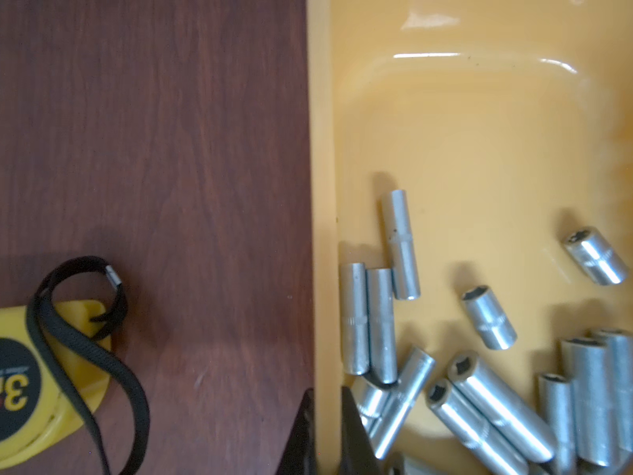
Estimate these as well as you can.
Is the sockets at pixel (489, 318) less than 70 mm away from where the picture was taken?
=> no
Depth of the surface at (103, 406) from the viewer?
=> 132 mm
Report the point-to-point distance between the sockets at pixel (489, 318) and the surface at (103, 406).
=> 188 mm
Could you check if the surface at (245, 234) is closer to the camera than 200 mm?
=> yes
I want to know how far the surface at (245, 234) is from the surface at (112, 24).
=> 127 mm
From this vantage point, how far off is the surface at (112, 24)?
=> 147 mm
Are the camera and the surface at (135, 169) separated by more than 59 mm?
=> yes
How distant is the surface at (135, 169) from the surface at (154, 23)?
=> 74 mm
